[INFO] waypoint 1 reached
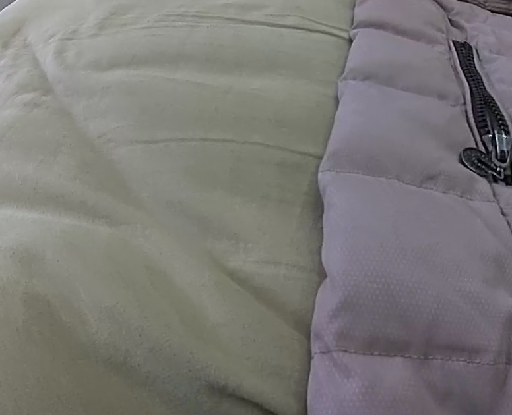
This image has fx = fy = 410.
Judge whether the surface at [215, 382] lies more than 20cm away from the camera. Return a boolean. False
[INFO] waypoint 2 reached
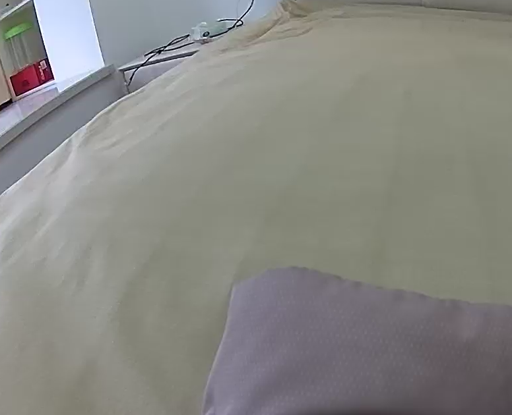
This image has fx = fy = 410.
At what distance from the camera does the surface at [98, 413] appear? The distance between the lens and the surface at [98, 413] is 15cm.
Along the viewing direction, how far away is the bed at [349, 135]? The depth at the bed at [349, 135] is 33cm.
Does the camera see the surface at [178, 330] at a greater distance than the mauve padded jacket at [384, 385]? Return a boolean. True
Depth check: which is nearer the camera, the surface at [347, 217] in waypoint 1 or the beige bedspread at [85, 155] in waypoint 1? Between the surface at [347, 217] in waypoint 1 and the beige bedspread at [85, 155] in waypoint 1, the lens is nearest to the surface at [347, 217] in waypoint 1.
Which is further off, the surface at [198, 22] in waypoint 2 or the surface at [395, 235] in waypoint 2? Of the surface at [198, 22] in waypoint 2 and the surface at [395, 235] in waypoint 2, the one with the larger depth is the surface at [198, 22] in waypoint 2.
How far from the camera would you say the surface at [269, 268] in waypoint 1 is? As far as I can tell, the surface at [269, 268] in waypoint 1 is 15cm from the camera.
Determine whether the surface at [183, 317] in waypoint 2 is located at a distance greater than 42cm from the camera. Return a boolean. False
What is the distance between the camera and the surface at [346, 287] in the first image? Relative to the camera, the surface at [346, 287] in the first image sits at a depth of 12cm.
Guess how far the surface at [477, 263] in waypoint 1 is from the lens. The surface at [477, 263] in waypoint 1 sits 13cm from the camera.
